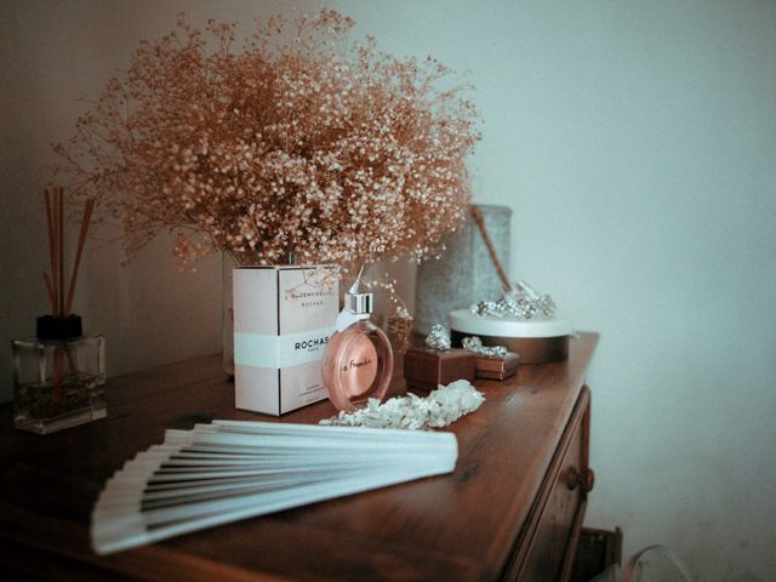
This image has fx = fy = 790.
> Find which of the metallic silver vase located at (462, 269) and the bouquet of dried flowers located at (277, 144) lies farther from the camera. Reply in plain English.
It would be the metallic silver vase.
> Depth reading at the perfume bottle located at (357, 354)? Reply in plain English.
Maybe 75.4 centimetres.
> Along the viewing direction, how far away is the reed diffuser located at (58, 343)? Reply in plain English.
I'd estimate 69.2 centimetres.
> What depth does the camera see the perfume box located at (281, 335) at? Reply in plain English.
Depth: 73.0 centimetres.
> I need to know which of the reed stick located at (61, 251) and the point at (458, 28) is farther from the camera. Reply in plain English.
Farther: the point at (458, 28)
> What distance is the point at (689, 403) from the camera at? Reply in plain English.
The depth is 119.0 centimetres.
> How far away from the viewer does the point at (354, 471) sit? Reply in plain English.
Close to 57.2 centimetres.
